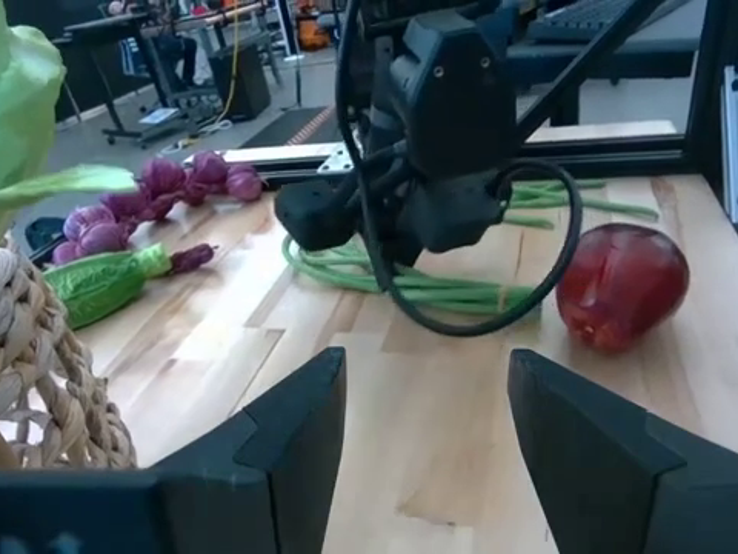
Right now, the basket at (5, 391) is twelve centimetres from the gripper tips.
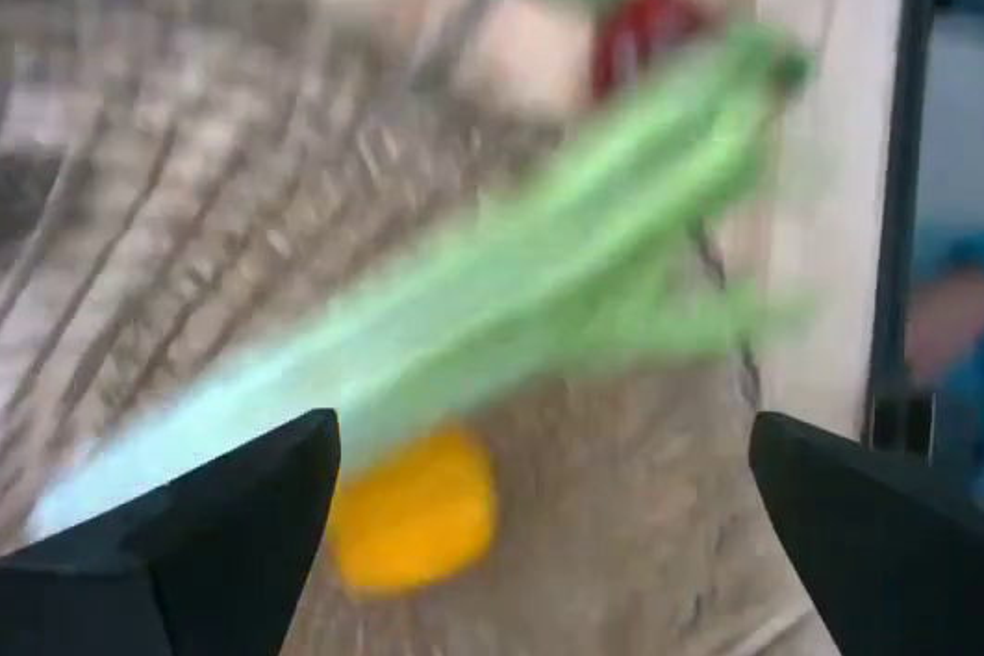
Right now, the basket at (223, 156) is thirty-four centimetres from the gripper tips.
